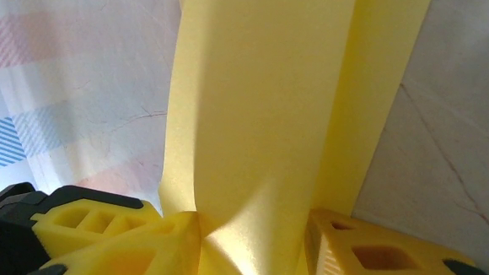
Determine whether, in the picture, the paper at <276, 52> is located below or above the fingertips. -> above
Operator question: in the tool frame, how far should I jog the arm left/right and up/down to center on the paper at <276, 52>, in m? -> right: 0.005; up: 0.050
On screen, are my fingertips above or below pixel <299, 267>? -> above
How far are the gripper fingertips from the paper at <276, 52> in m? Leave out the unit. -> 0.050
